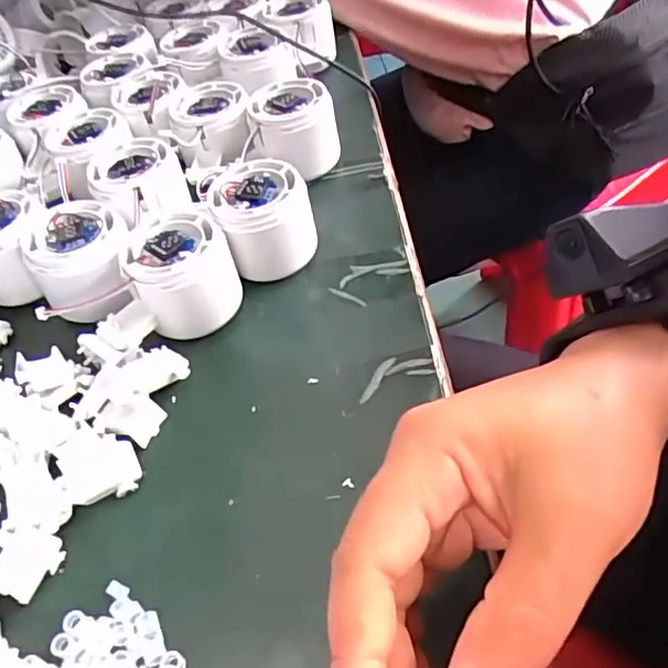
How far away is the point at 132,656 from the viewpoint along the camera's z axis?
0.249m

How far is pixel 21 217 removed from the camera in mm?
378

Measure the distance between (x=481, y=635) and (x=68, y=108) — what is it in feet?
1.512

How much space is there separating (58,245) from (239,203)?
10.4cm

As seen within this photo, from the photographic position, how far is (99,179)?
15.57 inches

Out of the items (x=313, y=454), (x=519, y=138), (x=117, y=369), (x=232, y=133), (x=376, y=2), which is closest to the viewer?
(x=313, y=454)

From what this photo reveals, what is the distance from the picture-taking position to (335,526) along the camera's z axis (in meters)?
0.278

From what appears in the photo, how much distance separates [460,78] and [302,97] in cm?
31.1

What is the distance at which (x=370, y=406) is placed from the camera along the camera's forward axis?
31.8cm

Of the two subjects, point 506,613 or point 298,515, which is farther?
point 298,515

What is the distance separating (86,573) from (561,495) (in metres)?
0.208

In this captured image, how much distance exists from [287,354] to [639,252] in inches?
7.26

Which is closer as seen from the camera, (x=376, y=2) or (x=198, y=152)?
(x=198, y=152)

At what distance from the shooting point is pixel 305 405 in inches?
12.71

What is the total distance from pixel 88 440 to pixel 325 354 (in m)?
0.126

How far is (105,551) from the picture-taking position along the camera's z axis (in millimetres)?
283

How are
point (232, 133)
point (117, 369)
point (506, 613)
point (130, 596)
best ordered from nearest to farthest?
point (506, 613)
point (130, 596)
point (117, 369)
point (232, 133)

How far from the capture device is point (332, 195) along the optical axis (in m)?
0.436

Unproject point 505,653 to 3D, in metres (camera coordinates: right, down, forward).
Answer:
(0.042, 0.078, 0.158)

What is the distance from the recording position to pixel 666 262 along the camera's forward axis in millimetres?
229

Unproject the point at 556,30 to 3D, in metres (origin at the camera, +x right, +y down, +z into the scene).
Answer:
(0.221, -0.303, 0.636)

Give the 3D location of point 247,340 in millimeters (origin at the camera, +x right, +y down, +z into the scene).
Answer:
(-48, 3, 356)

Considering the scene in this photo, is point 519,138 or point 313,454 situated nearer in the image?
point 313,454
